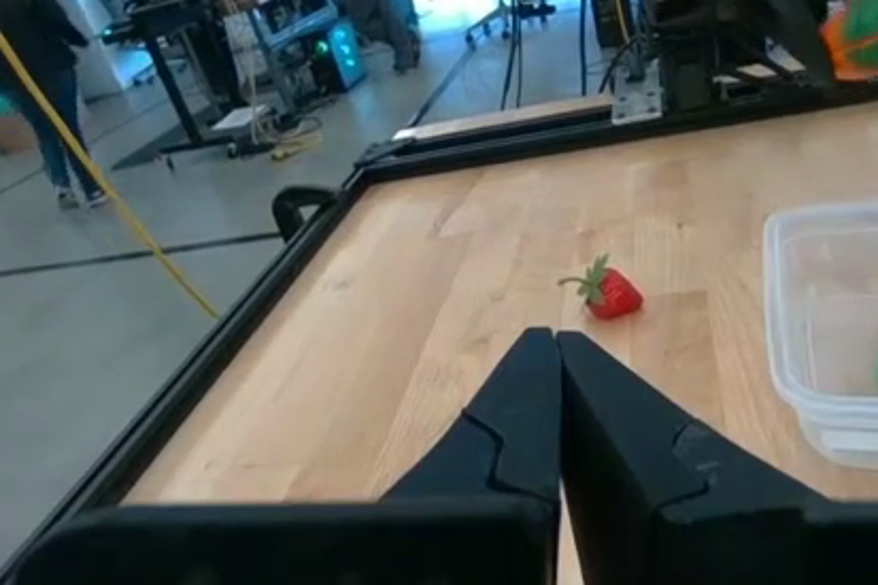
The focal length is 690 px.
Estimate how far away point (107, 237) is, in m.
3.528
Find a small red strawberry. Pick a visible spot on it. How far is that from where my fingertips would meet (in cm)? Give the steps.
Where the fingertips would meet: at (562, 366), depth ~ 11.0 cm
Small red strawberry: at (613, 301), depth ~ 43.8 cm
Forward = object depth - fingertip depth = 43.8 - 11.0 = 32.8 cm
Right of the fingertips ~ 6.3 cm
Down from the fingertips ~ 1.6 cm
Straight-line distance = sqrt(forward**2 + right**2 + down**2) = sqrt(32.8**2 + 6.3**2 + 1.6**2) = 33.4 cm
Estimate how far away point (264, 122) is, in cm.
440.1
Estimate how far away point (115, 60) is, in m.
5.101
